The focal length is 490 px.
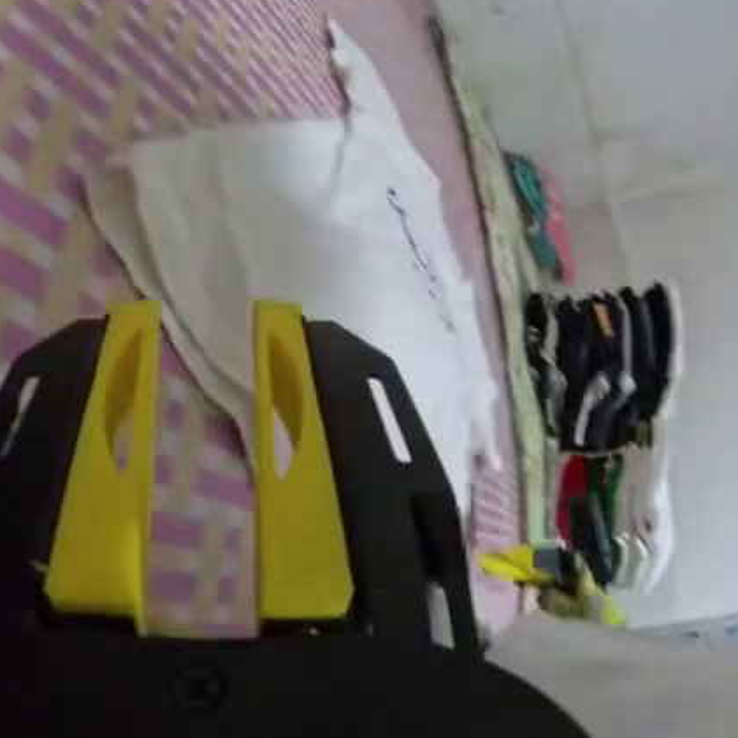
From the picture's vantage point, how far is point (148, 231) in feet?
0.835

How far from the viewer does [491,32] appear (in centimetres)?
209.7

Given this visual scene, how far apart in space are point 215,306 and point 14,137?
16.3cm

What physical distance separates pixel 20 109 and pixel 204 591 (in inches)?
11.37

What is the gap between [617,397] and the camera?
1732 millimetres

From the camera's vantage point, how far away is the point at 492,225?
5.751 feet

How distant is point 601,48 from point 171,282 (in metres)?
2.781

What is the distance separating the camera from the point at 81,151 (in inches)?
8.35

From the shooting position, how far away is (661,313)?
1698 millimetres

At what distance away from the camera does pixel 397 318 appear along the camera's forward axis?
64.7cm

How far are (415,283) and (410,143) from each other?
37.6 cm

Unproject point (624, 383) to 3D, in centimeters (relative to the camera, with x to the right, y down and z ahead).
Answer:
(88.6, 7.0, 164.5)

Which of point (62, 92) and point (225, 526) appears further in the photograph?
point (225, 526)

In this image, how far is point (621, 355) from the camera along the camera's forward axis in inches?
65.21

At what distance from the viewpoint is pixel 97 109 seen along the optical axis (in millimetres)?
224

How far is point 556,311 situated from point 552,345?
5.19 inches

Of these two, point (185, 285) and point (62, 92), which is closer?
point (62, 92)

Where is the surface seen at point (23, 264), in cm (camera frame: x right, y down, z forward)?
(-15.0, -4.4, 17.8)

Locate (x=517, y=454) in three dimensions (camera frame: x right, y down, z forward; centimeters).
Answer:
(45.1, 25.7, 149.5)

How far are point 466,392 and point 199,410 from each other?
2.386ft
